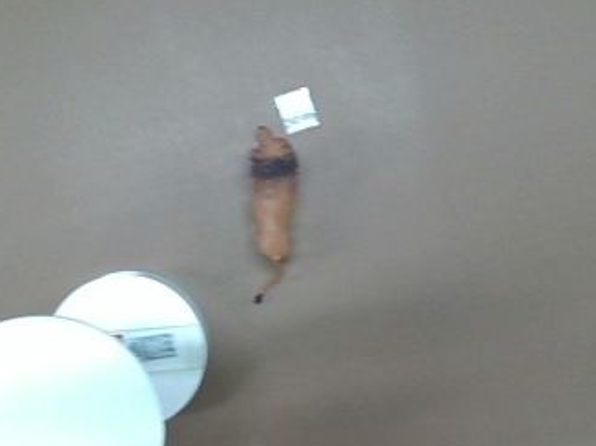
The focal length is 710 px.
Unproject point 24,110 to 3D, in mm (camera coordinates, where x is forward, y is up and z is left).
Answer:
(534, 85, 208)

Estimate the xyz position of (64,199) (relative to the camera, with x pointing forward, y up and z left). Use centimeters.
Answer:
(53.8, 1.8, 18.0)

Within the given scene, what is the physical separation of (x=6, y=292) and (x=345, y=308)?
266 millimetres

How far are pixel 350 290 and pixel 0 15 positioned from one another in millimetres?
338

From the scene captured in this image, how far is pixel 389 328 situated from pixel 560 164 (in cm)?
18.5

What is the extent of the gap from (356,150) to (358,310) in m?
0.125

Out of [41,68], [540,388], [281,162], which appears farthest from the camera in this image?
[540,388]

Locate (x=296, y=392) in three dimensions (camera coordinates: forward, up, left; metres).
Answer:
(0.555, -0.136, 0.002)

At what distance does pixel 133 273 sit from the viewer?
0.524 m

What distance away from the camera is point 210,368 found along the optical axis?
55.0 centimetres

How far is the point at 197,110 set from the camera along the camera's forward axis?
0.546m

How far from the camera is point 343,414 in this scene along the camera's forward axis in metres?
0.559

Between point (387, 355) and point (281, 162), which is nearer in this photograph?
point (281, 162)

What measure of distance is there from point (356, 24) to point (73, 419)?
0.366 metres

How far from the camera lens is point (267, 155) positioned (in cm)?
48.2

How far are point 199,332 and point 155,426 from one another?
0.185 m

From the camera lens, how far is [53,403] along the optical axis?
12.81 inches

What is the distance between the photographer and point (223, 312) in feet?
1.804

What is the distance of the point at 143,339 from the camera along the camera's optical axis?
0.516 m

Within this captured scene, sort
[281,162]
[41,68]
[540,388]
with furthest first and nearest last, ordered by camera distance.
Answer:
[540,388] → [41,68] → [281,162]

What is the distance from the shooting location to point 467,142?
0.563 meters

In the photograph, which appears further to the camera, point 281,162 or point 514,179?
point 514,179
